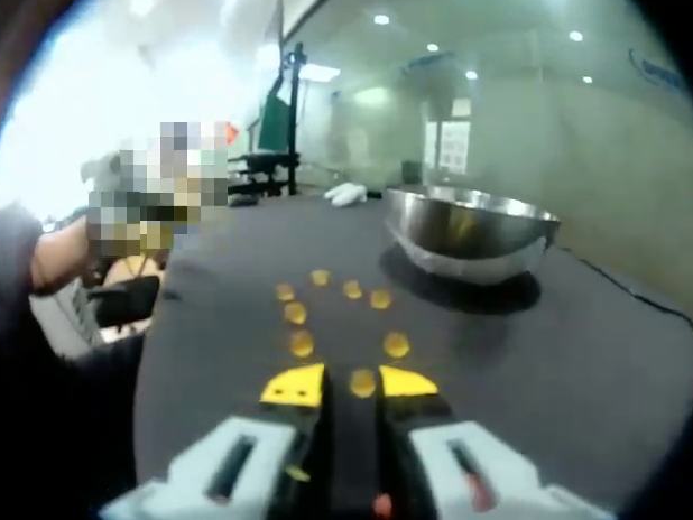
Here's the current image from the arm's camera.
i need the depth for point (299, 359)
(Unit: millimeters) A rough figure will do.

about 138 millimetres

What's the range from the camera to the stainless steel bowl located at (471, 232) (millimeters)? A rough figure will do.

about 152 millimetres

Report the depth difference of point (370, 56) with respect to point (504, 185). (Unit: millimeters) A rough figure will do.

about 269 millimetres

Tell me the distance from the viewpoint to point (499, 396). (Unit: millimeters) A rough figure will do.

about 100 millimetres

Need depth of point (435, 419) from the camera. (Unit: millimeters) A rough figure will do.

about 61 millimetres

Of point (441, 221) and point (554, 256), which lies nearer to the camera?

point (441, 221)

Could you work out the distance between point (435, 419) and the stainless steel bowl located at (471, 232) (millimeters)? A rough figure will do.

about 131 millimetres

